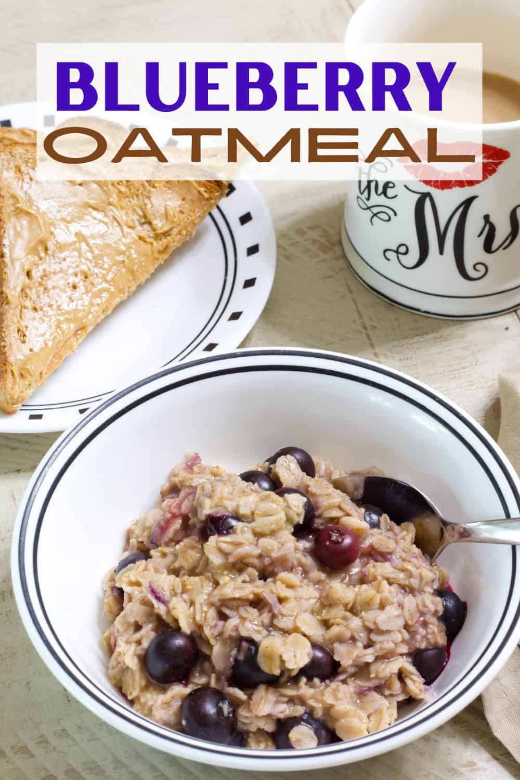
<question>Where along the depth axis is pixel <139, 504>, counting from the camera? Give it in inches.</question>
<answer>I'd estimate 19.3 in.</answer>
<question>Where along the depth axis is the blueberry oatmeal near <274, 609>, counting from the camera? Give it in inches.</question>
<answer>I'd estimate 16.9 in.</answer>
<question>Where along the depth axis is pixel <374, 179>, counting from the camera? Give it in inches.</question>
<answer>I'd estimate 21.3 in.</answer>
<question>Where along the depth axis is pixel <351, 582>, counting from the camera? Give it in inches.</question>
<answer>I'd estimate 17.7 in.</answer>
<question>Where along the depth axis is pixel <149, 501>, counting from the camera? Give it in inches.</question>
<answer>I'd estimate 19.4 in.</answer>
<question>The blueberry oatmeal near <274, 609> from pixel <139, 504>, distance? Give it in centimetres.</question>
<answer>Looks like 8.3 cm.</answer>
